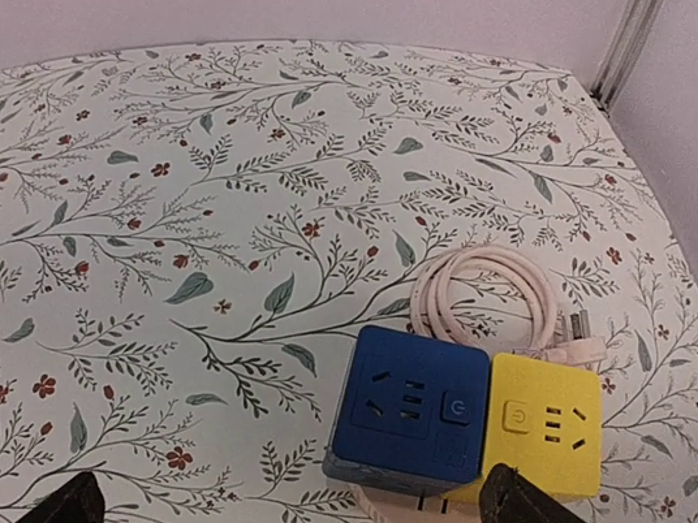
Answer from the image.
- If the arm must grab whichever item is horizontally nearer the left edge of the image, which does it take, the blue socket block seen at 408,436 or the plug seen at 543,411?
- The blue socket block.
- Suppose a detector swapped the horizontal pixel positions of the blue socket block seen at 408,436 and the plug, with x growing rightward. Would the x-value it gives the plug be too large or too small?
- Too small.
